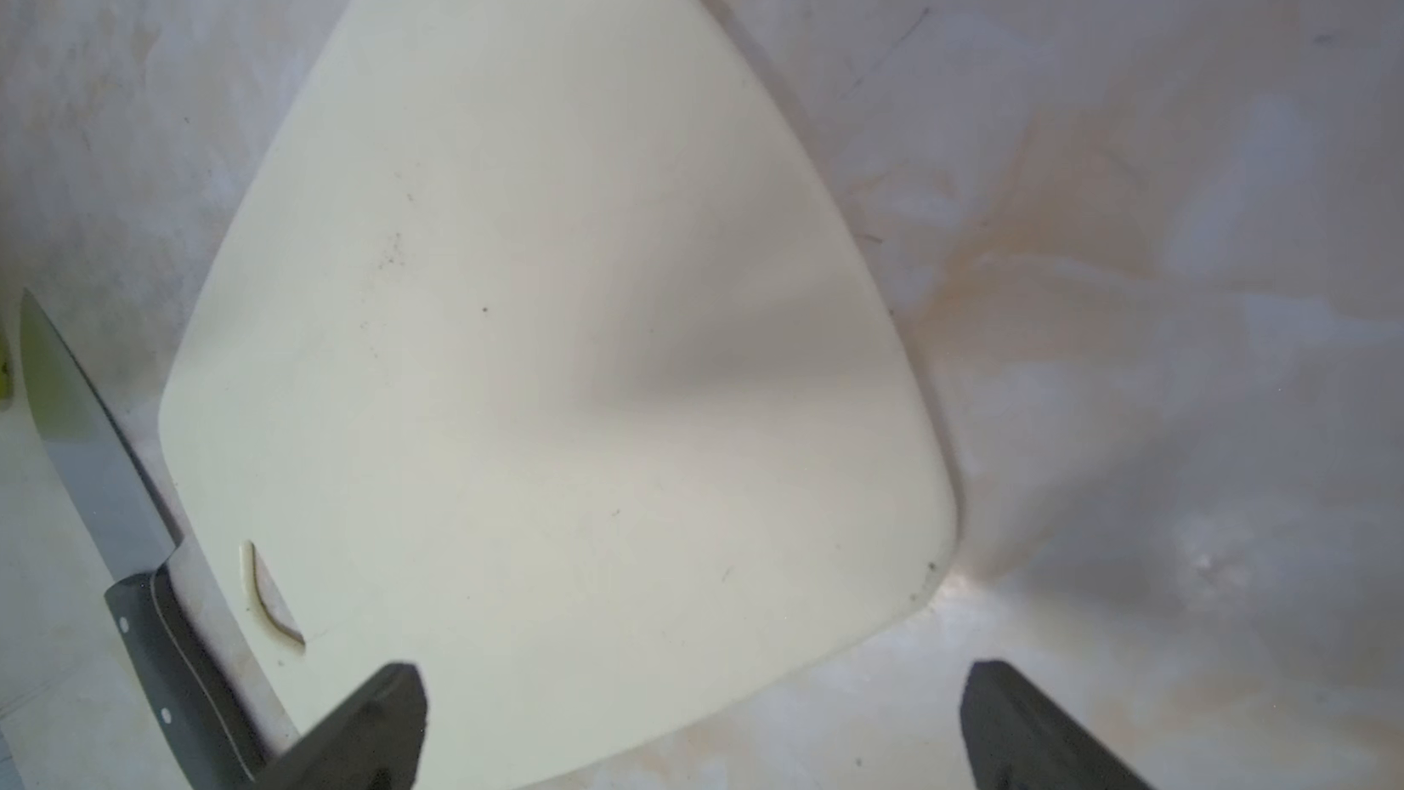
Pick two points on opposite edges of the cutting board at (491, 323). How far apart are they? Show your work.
Real size: about 19.8 cm
Endpoints: (340, 20), (690, 721)
Apparent size = sqrt((690 - 340)^2 + (721 - 20)^2) = 784 px
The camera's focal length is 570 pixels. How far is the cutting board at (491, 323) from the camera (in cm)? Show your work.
Distance = focal length * real size / apparent size = 570 * 19.8 / 784 = 14.4 cm
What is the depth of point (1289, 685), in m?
0.09
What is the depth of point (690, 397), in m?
0.13
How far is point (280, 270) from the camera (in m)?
0.19
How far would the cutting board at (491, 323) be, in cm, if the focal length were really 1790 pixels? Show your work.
Distance = focal length * real size / apparent size = 1790 * 19.8 / 784 = 45.2 cm
